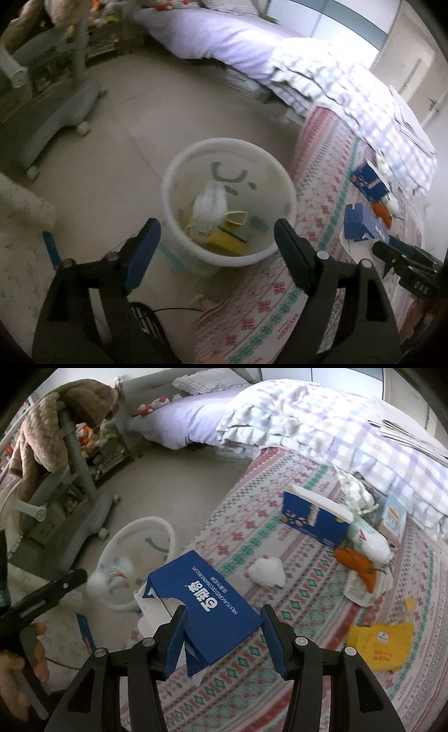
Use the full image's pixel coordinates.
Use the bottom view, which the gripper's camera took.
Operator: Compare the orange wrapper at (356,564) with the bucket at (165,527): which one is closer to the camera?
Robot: orange wrapper
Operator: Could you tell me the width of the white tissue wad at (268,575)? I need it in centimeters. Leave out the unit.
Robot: 4.5
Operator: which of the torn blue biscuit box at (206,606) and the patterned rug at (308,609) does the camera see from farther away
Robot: patterned rug
